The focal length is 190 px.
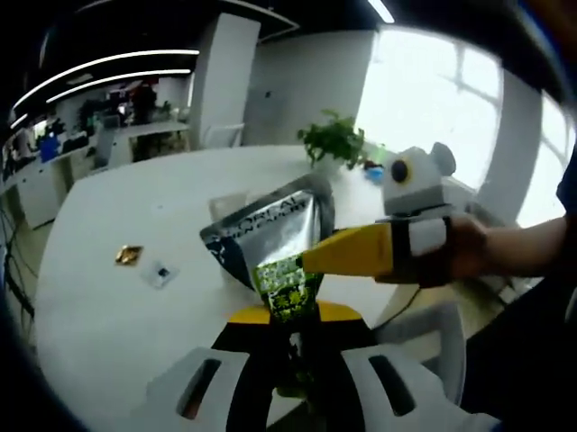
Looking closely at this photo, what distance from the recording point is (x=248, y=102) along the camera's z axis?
3.280 meters

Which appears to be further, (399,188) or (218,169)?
(218,169)

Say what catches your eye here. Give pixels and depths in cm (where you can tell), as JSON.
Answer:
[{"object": "white table", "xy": [99, 315]}, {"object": "small clear packet", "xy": [160, 274]}, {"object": "potted plant", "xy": [334, 139], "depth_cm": 87.7}, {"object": "gold sachet", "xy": [128, 256]}]

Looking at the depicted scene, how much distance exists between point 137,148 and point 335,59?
11.487ft

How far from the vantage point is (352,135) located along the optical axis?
3.023 feet

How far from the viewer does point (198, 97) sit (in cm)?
219.7

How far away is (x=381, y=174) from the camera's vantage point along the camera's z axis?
1102 millimetres

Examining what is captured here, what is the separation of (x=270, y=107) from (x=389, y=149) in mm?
2185

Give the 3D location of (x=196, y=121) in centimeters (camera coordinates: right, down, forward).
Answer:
(-146.9, -143.1, 238.9)

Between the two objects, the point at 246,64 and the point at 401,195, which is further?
the point at 246,64

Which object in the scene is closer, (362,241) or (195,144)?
(362,241)

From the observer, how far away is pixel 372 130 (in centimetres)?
210.3

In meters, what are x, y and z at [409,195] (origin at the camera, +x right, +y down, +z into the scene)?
(0.111, -0.019, 0.158)

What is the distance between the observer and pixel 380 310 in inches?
13.04

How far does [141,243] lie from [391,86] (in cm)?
264.5

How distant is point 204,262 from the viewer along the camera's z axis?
364 mm

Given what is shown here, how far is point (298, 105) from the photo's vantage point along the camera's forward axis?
105.87 inches

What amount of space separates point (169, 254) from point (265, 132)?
3379 millimetres
